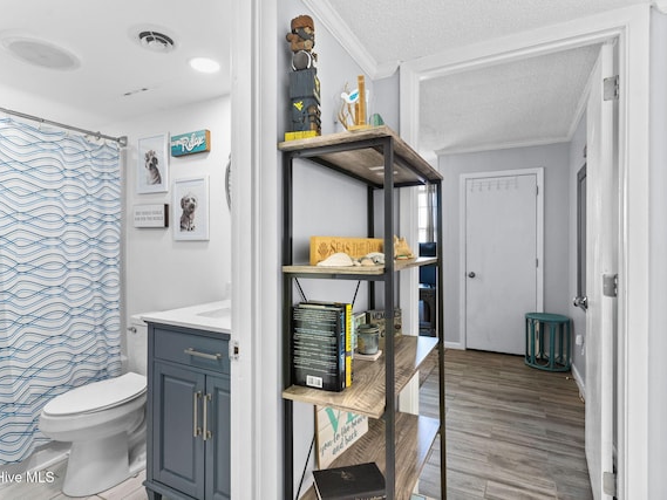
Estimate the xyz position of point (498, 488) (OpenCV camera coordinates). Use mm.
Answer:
(840, 1219, 1933)

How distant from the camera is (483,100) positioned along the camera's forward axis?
112 inches

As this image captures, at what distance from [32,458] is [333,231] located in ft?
7.39

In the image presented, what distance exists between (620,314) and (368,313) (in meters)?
1.00

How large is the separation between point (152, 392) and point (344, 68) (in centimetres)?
171

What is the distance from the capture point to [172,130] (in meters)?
2.57

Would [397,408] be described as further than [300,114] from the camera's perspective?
Yes

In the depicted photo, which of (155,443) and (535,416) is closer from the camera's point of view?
(155,443)

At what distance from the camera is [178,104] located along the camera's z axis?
2533mm

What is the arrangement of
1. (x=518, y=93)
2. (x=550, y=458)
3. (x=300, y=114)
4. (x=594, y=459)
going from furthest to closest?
1. (x=518, y=93)
2. (x=550, y=458)
3. (x=594, y=459)
4. (x=300, y=114)

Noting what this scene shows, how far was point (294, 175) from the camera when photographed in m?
1.27

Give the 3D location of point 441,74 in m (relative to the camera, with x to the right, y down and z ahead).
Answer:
(0.53, -0.87, 1.86)

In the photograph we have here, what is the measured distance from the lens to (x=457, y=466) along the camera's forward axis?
6.94 ft

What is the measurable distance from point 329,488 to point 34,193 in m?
2.30

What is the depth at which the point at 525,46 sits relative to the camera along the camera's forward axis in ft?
5.47

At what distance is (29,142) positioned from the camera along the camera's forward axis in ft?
7.00

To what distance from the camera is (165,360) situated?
1.69 meters

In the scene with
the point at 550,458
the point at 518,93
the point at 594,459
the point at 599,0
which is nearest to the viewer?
the point at 599,0

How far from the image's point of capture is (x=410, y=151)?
127cm

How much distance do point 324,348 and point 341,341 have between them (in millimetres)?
62

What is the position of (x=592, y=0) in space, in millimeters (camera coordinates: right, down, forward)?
(991, -957, 1465)

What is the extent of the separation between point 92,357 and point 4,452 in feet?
2.10

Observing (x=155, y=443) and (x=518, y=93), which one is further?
(x=518, y=93)
